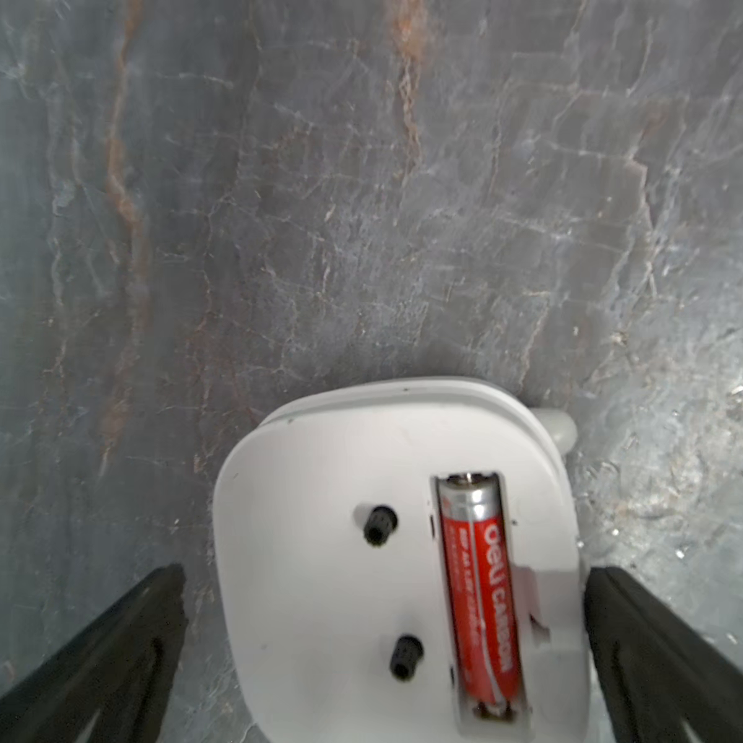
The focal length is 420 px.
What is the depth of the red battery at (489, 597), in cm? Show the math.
Actual size: about 1.4 cm
Edges: (450, 602), (513, 595)
Apparent size = sqrt((513 - 450)^2 + (602 - 595)^2) = 63 px
Depth = focal length * actual size / apparent size = 420 * 1.4 / 63 = 9.3 cm
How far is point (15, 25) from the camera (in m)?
0.155
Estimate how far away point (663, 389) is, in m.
0.114
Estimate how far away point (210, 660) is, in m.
0.158
